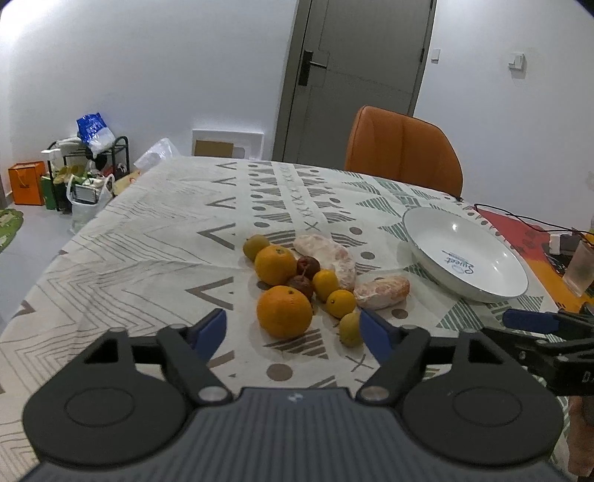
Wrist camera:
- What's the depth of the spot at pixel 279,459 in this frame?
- 4.0 centimeters
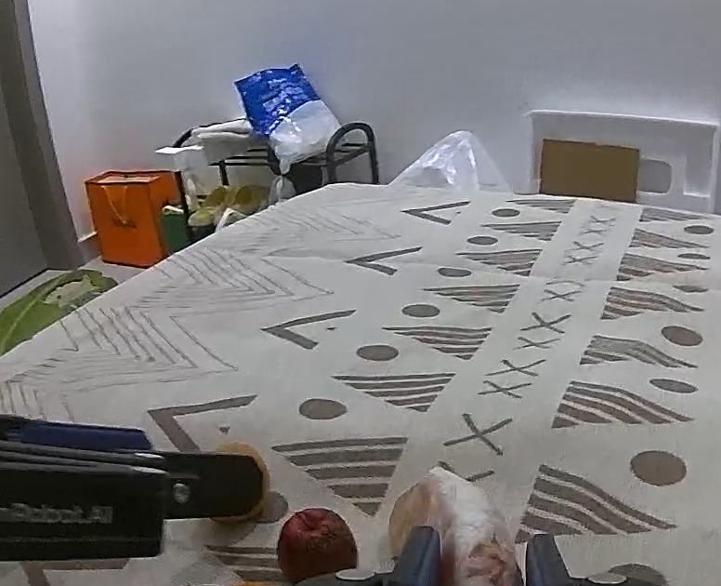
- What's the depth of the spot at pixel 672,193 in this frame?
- 151.7 centimeters
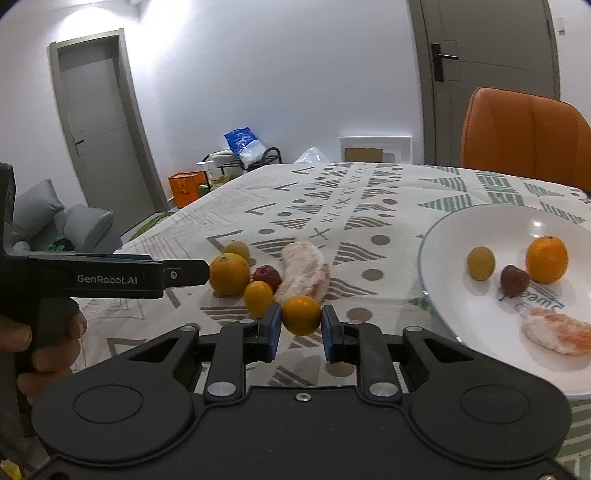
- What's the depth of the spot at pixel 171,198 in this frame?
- 266.2 centimeters
